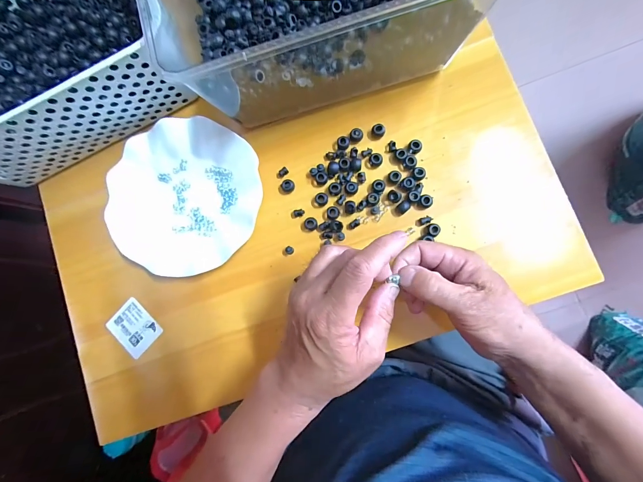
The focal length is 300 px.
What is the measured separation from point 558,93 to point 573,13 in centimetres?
27.5

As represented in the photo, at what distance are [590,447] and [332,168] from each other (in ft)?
1.107

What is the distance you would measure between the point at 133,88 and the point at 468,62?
372 millimetres

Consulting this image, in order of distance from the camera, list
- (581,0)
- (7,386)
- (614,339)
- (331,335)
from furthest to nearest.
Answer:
(581,0) → (614,339) → (7,386) → (331,335)

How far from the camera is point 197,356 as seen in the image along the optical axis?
13.77 inches

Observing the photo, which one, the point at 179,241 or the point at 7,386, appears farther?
the point at 7,386

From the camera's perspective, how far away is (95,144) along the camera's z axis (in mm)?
362

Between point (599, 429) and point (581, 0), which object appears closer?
point (599, 429)

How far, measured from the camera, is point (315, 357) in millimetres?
213

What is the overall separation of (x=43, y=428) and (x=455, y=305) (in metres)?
0.785

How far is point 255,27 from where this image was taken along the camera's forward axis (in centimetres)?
30.3

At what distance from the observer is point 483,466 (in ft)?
0.809

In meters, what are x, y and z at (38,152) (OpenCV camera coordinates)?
(-0.314, -0.098, 0.330)

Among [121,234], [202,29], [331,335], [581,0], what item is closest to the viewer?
[331,335]

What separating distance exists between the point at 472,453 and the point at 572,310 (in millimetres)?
726

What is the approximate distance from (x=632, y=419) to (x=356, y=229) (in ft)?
0.885

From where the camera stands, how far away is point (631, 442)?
217 mm

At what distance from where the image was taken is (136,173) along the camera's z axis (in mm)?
360

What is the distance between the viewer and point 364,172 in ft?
1.132

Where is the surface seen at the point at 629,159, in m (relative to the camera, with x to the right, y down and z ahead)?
(0.735, -0.194, 0.709)

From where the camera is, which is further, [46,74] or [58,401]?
[58,401]

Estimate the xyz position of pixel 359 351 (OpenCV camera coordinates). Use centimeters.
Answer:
(2.9, 8.3, 22.3)

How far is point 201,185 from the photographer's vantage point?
361 mm
